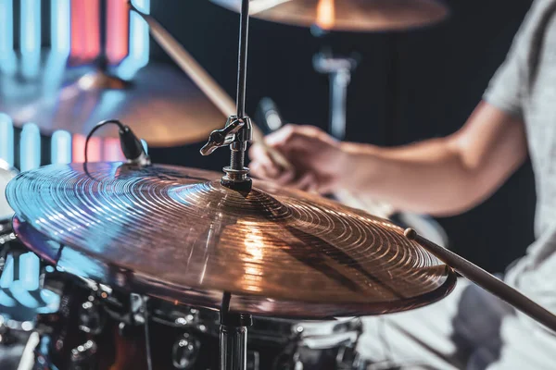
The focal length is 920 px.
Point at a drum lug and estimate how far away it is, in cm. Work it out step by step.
Pixel: (91, 316)
Opposite edges: (89, 296), (93, 334)
Span in the image = √((93 − 89)² + (334 − 296)²) = 38 px
True span ≈ 4.5 cm
Distance from the camera = focal length × true span / span in the image = 920 × 4.5 / 38 = 108.9 cm
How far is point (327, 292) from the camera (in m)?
0.771
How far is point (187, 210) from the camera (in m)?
0.863
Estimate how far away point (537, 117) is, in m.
1.452
